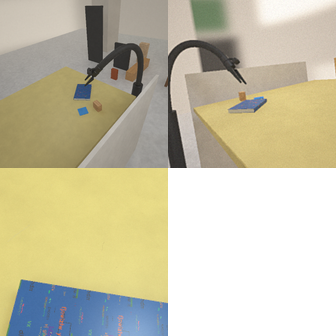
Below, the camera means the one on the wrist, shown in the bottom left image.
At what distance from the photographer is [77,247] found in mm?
338

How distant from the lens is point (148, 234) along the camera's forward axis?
0.37m

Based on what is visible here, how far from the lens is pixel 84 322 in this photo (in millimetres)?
263

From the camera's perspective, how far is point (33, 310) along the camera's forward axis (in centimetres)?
26.3
